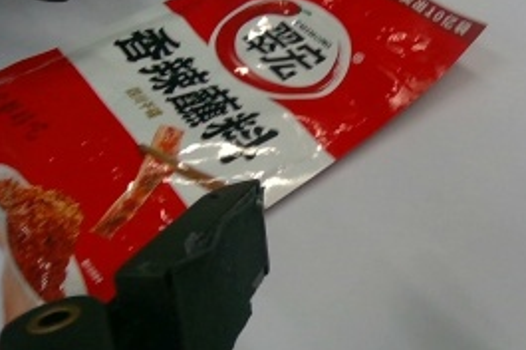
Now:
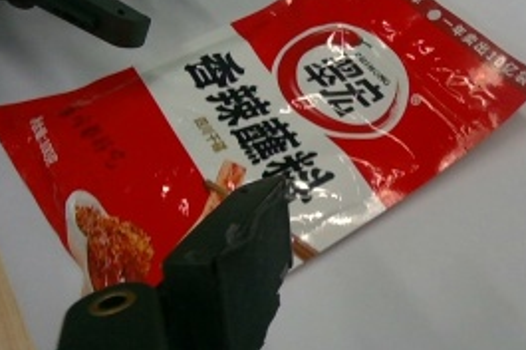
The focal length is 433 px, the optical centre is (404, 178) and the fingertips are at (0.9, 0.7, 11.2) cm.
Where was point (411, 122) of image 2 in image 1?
[355, 79]
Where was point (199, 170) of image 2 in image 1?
[132, 135]
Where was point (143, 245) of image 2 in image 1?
[71, 212]
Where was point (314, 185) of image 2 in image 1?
[257, 143]
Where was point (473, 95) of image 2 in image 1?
[415, 49]
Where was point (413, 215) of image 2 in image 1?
[362, 168]
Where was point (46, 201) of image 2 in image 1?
out of view
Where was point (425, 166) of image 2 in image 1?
[372, 118]
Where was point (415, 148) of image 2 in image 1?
[360, 103]
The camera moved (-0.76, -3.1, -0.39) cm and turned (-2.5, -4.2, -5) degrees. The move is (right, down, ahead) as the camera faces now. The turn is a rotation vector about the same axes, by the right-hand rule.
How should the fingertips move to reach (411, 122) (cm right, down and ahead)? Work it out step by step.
Match in image 1: (355, 79)
Lens distortion: small
Without the rotation = (355, 79) rotated by (2.5, 4.2, 5) degrees = (396, 57)
Disparity in y = 57 - 122 = -65 px
Pixels from centre = 57 - 178 = -121 px
Depth = (focal length · move down - pixels from centre · move ahead) / disparity = (433 · (-3.1) - (-121) · (-0.39)) / (-65) = (-1342.3 - 47.19) / (-65) = -1389.49 / (-65) = 21.4 cm
Right of the camera = (x - centre x) · depth / focal length = (411 - 404) · 21.4 / 433 = 0.3 cm
Down from the camera = (y - centre y) · depth / focal length = (122 - 178) · 21.4 / 433 = -2.8 cm
Offset = (right, down, depth) - fingertips = (0.3, -2.8, 21.4) - (0.9, 0.7, 11.2) = (-0.6, -3.5, 10.2) cm
Is that point where the fingertips would close? no
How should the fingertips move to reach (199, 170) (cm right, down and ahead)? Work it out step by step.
Match in image 1: (132, 135)
Lens distortion: small
Without the rotation = (132, 135) rotated by (2.5, 4.2, 5) degrees = (178, 97)
Disparity in y = 97 - 170 = -73 px
Pixels from centre = 97 - 178 = -81 px
Depth = (focal length · move down - pixels from centre · move ahead) / disparity = (433 · (-3.1) - (-81) · (-0.39)) / (-73) = (-1342.3 - 31.59) / (-73) = -1373.89 / (-73) = 18.8 cm
Right of the camera = (x - centre x) · depth / focal length = (199 - 404) · 18.8 / 433 = -8.9 cm
Down from the camera = (y - centre y) · depth / focal length = (170 - 178) · 18.8 / 433 = -0.3 cm
Offset = (right, down, depth) - fingertips = (-8.9, -0.3, 18.8) - (0.9, 0.7, 11.2) = (-9.8, -1.0, 7.6) cm
Is that point where the fingertips would close? no
